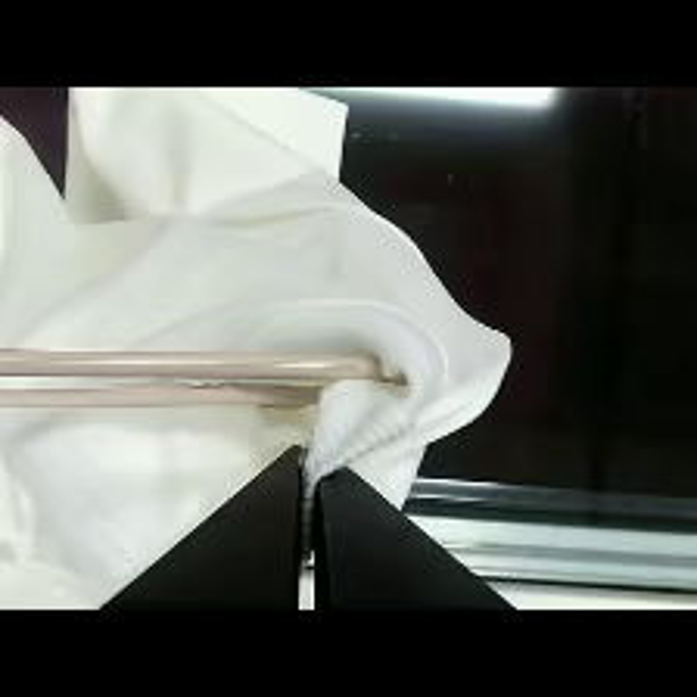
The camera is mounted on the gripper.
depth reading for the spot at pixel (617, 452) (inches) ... 19.3
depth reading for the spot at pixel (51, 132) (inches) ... 17.9
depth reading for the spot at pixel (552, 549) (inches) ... 19.4
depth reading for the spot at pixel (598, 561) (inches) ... 19.5
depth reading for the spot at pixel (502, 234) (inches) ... 18.6
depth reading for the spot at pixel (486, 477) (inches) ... 19.2
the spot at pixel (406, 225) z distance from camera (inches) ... 18.5
